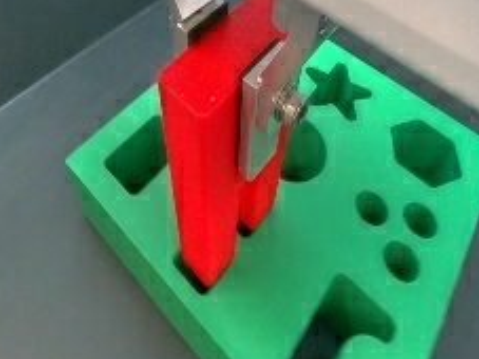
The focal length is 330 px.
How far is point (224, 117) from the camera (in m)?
0.119
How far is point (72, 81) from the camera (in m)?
0.339
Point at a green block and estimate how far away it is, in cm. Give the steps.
Position in the image: (323, 328)
Edge pixels: (188, 343), (457, 125)
Span in pixels = √((457 - 188)² + (343 - 125)²) = 346 px
Actual span ≈ 23.8 cm
Distance from the camera = focal length · actual span / span in pixels = 330 · 23.8 / 346 = 22.7 cm
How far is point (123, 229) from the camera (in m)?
0.202
